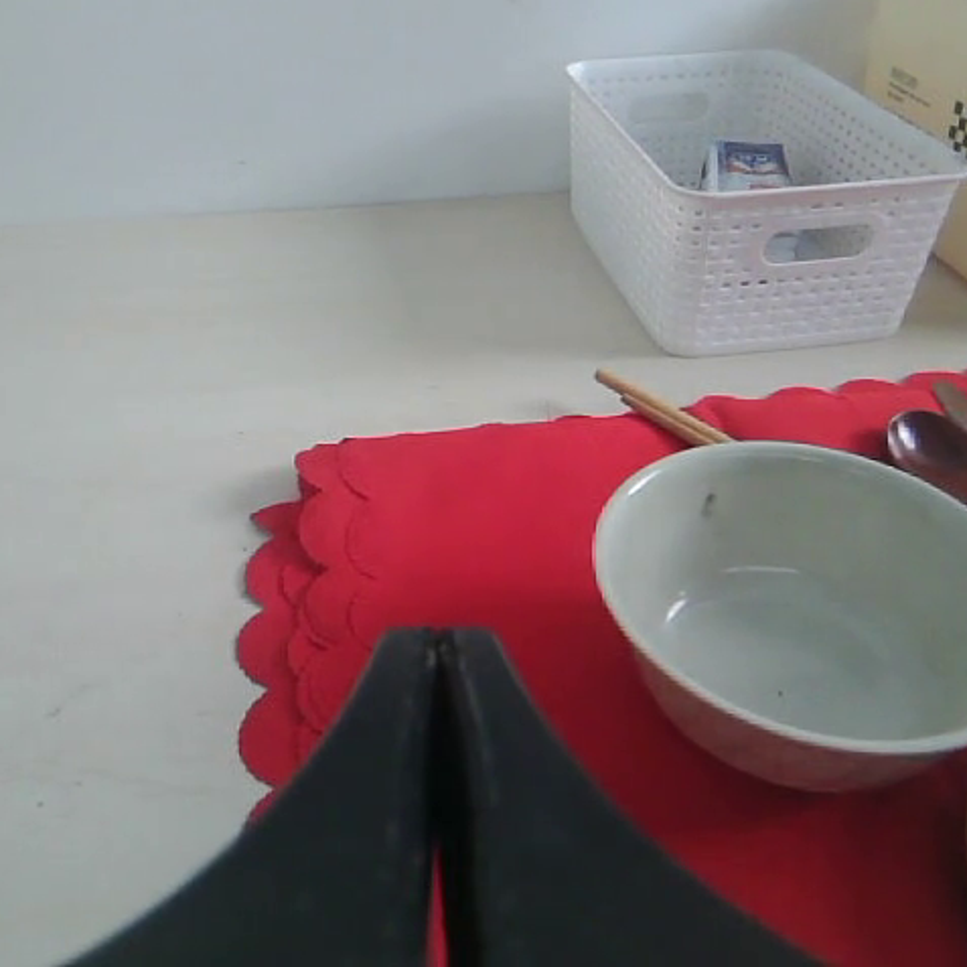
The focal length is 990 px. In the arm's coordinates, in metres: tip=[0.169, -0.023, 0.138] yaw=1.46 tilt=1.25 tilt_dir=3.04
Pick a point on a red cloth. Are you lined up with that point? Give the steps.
Red cloth: at (459, 522)
Going straight down, the gripper lands: below the image
Offset right in the image ~ 0.005 m
Offset up in the image ~ 0.210 m
Image right, in the arm's axes = (cos(yaw), sin(yaw)) = (cos(1.46), sin(1.46)) = (0.111, 0.994)
Image up, in the arm's axes = (-sin(yaw), cos(yaw)) = (-0.994, 0.111)
Move = offset right * image right + offset up * image up = 0.005 * (0.111, 0.994) + 0.210 * (-0.994, 0.111) = (-0.208, 0.028) m
Goal = tip + move = (0.169, -0.023) + (-0.208, 0.028) = (-0.039, 0.005) m
Length of the move = sqrt((-0.208)**2 + 0.028**2) = 0.210 m
Lined up (within 0.02 m)? 0.210 >= 0.02, so no
